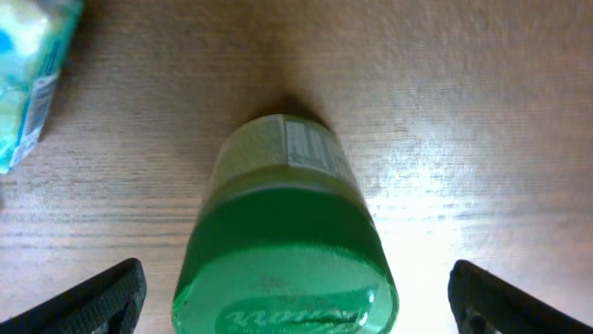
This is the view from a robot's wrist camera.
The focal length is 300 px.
Q: In order to align with the green packet located at (38,21), should the arm translate left or right? Answer in a sentence.
A: To grasp the green packet located at (38,21), the jaws have to slide left.
Q: I need the approach-axis distance from the fingertips to the green packet located at (38,21). Answer in a sentence.
A: Along where the gripper points, the separation between its tips and the green packet located at (38,21) is 3.4cm.
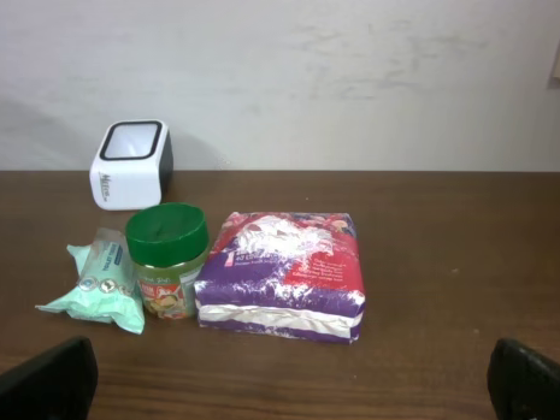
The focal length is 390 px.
Q: In order to align with the green lid, should the arm translate left or right? Answer in a sentence.
A: To grasp the green lid, the jaws have to slide left.
Q: I need the approach-axis distance from the fingertips to the green lid. Answer in a sentence.
A: Along where the gripper points, the separation between its tips and the green lid is 20.2cm.
